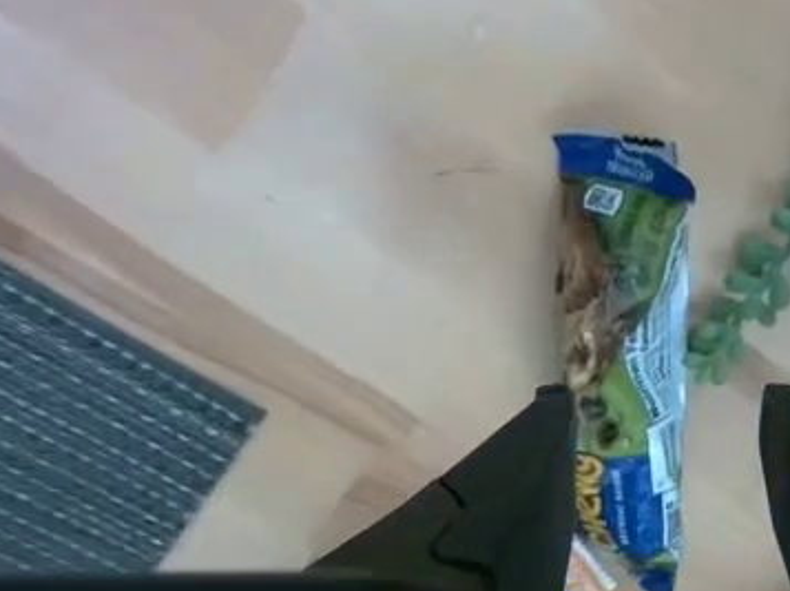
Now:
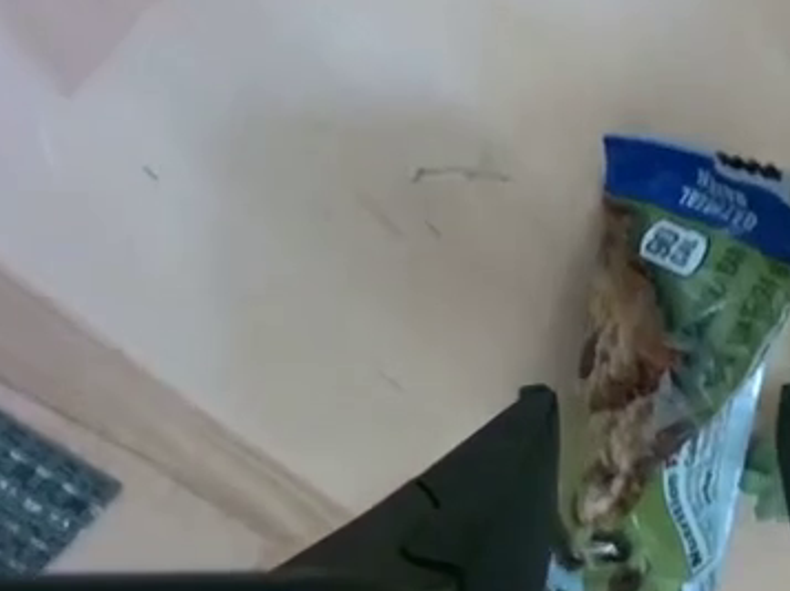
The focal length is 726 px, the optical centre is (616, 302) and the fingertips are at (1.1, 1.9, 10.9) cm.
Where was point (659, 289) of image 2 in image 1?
[597, 227]
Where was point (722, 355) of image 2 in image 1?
[643, 263]
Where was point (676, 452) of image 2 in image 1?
[630, 338]
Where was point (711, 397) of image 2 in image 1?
[642, 293]
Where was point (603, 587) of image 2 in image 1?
[594, 438]
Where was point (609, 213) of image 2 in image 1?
[563, 184]
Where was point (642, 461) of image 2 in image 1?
[606, 344]
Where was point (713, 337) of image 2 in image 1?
[634, 252]
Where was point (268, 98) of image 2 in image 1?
[340, 140]
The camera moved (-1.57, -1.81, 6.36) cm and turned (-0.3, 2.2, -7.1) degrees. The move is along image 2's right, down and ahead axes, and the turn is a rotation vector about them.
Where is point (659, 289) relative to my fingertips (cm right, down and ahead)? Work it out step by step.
Same point in image 1: (597, 227)
Lens distortion: small
With the camera's turn undone = (597, 227) rotated by (0.3, -2.2, 7.1) degrees = (579, 220)
Shift in x = 579 − 659 = -80 px
Pixels from centre = 579 − 616 = -37 px
Depth = (focal length × move right − pixels from centre × move ahead) ÷ shift = (726 × (-1.57) − (-37) × 6.36) ÷ (-80) = (-1139.82 − (-235.32)) ÷ (-80) = -904.5 ÷ (-80) = 11.3 cm
Right of the camera = (x − centre x) × depth ÷ focal length = (659 − 616) × 11.3 ÷ 726 = 0.7 cm
Down from the camera = (y − centre y) × depth ÷ focal length = (289 − 302) × 11.3 ÷ 726 = -0.2 cm
Offset = (right, down, depth) − fingertips = (0.7, -0.2, 11.3) − (1.1, 1.9, 10.9) = (-0.4, -2.1, 0.4) cm
Between the fingers? maybe
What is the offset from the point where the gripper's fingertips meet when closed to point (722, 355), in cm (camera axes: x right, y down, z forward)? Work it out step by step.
Same point in image 1: (643, 263)
Lens distortion: small
With the camera's turn undone = (643, 263) rotated by (0.3, -2.2, 7.1) degrees = (620, 261)
Shift in x = 620 − 722 = -102 px
Pixels from centre = 620 − 616 = 4 px
Depth = (focal length × move right − pixels from centre × move ahead) ÷ shift = (726 × (-1.57) − 4 × 6.36) ÷ (-102) = (-1139.82 − 25.44) ÷ (-102) = -1165.26 ÷ (-102) = 11.4 cm
Right of the camera = (x − centre x) × depth ÷ focal length = (722 − 616) × 11.4 ÷ 726 = 1.7 cm
Down from the camera = (y − centre y) × depth ÷ focal length = (355 − 302) × 11.4 ÷ 726 = 0.8 cm
Offset = (right, down, depth) − fingertips = (1.7, 0.8, 11.4) − (1.1, 1.9, 10.9) = (0.6, -1.1, 0.5) cm
Between the fingers? maybe
